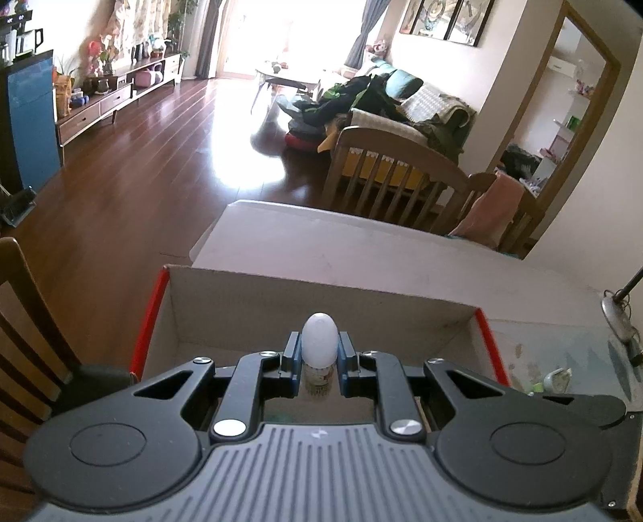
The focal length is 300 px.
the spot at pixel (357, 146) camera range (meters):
0.85
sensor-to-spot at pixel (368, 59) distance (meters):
3.53
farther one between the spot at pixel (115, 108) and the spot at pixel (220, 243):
spot at pixel (115, 108)
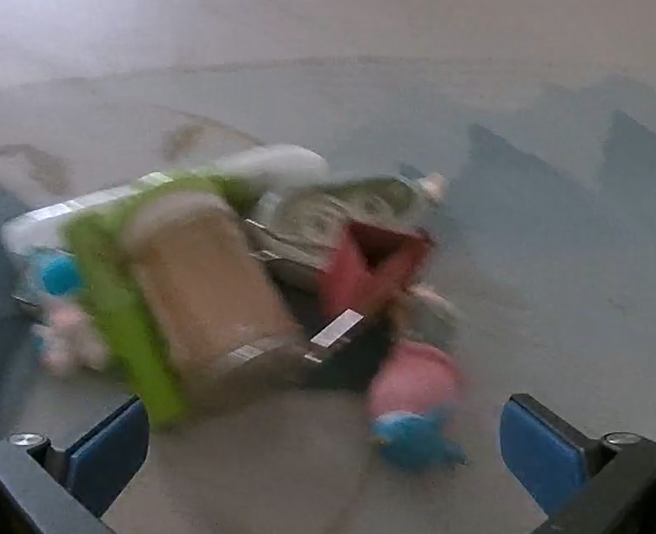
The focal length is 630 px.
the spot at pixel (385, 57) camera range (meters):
0.38
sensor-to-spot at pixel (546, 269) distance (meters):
0.30
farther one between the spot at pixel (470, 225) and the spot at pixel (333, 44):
spot at pixel (333, 44)
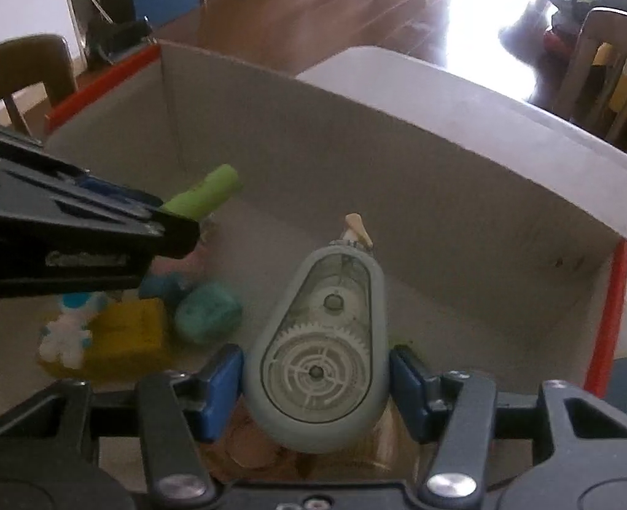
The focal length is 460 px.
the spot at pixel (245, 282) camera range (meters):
0.28
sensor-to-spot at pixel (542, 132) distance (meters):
0.38
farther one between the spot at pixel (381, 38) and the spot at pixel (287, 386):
spot at pixel (381, 38)
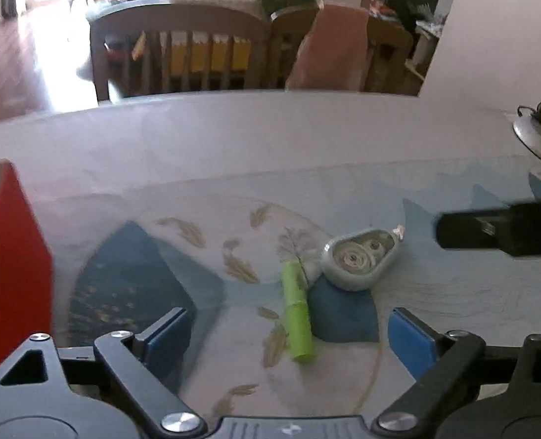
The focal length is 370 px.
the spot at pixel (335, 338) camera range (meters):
0.27
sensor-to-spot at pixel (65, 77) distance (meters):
2.05
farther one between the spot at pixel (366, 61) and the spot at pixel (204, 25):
spot at pixel (366, 61)
